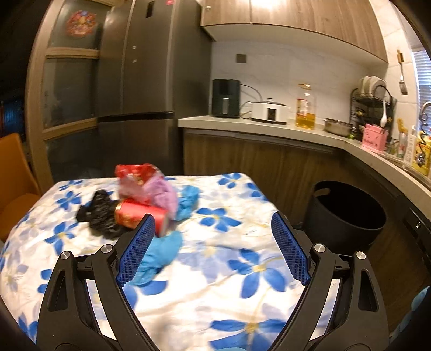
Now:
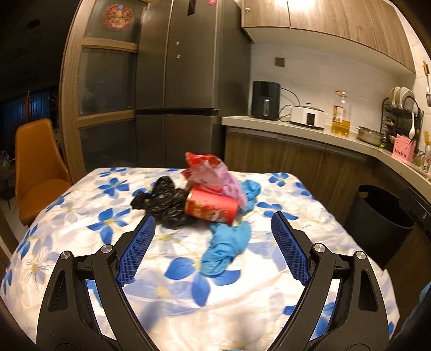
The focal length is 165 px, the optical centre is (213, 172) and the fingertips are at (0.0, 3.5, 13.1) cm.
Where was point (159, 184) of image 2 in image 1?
[95, 197]
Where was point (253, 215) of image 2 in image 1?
[189, 223]
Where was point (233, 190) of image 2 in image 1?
[163, 200]
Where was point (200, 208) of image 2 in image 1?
[128, 220]
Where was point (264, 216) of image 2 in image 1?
[201, 223]
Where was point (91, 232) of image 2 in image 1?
[47, 245]
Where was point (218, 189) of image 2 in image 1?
[146, 199]
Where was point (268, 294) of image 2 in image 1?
[193, 306]
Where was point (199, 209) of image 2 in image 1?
[127, 220]
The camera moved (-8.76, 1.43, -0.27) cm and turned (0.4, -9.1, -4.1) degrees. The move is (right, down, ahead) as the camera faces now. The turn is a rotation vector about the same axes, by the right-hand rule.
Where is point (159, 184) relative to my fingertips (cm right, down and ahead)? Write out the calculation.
In image 1: (95, 197)
Lens distortion: too large to triangulate
Depth ≈ 29.0 cm
Right of the camera ≈ -10.0 cm
Down from the camera ≈ 2.2 cm
From the fingertips = (right, down, depth) − fingertips = (-10.0, 2.2, 29.0) − (0.0, 3.5, 13.1) = (-10.0, -1.3, 15.9) cm
Would the fingertips close on that exact spot? no
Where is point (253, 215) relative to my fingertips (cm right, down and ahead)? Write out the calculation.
In image 1: (189, 223)
Lens distortion: too large to triangulate
Depth ≈ 32.5 cm
Right of the camera ≈ 8.2 cm
Down from the camera ≈ 8.9 cm
From the fingertips = (right, down, depth) − fingertips = (8.2, 8.9, 32.5) − (0.0, 3.5, 13.1) = (8.2, 5.4, 19.4) cm
Would the fingertips close on that exact spot? no
